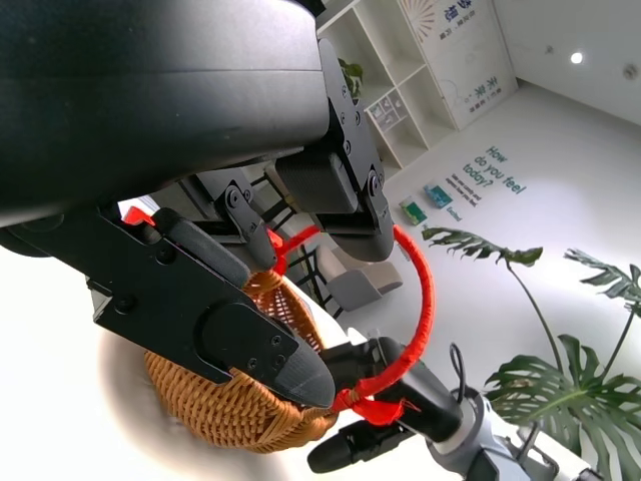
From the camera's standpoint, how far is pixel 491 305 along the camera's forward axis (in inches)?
111.07

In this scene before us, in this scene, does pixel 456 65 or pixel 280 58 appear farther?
pixel 456 65

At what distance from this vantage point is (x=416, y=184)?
3919 millimetres

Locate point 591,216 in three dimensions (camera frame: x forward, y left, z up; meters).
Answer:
(2.779, -1.875, 0.167)

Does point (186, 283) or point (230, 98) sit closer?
point (230, 98)

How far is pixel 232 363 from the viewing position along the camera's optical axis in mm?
102

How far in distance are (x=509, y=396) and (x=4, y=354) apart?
1.711 m

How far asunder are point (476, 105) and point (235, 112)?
172.29 inches

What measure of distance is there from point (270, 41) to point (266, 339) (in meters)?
0.070

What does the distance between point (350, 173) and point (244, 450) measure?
31.1 centimetres

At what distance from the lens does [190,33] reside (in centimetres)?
6.4

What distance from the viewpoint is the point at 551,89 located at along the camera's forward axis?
3.518 metres

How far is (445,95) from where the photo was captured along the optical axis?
3.827 metres

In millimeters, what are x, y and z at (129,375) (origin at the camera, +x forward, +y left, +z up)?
(298, 148, -102)

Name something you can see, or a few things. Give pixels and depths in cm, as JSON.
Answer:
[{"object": "basket", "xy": [215, 406], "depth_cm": 25.7}]

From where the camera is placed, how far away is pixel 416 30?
3407 mm

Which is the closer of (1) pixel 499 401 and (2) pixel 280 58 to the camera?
(2) pixel 280 58

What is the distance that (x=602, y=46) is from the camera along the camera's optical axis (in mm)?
2732
